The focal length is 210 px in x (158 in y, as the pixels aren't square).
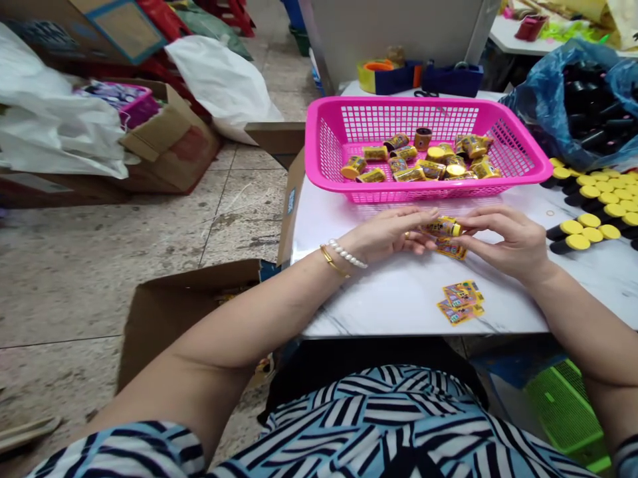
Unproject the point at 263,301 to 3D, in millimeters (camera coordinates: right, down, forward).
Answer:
(-52, 87, 267)

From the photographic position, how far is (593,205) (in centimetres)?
23.6

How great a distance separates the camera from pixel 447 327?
243mm

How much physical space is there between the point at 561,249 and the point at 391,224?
1.004ft

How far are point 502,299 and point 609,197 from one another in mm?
306

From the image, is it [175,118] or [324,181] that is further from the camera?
[175,118]

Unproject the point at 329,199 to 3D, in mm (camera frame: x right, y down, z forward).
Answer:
(17, -89, 383)

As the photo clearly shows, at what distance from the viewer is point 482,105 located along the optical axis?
0.311 metres

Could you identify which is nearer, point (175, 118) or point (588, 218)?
point (588, 218)

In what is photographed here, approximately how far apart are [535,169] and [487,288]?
0.252 m

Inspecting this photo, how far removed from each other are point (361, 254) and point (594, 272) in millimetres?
374

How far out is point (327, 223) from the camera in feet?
1.183

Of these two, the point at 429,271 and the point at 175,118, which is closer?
the point at 429,271

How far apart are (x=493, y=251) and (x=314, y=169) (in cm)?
26.0

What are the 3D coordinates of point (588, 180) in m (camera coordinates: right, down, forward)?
(0.450, -0.138, 0.230)

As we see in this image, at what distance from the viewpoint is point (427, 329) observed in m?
0.250

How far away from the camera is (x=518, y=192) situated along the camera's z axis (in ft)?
0.989

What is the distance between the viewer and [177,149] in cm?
132.8

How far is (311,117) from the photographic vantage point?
355 millimetres

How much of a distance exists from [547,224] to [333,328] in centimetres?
40.1

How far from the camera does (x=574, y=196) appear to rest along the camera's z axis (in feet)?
0.834
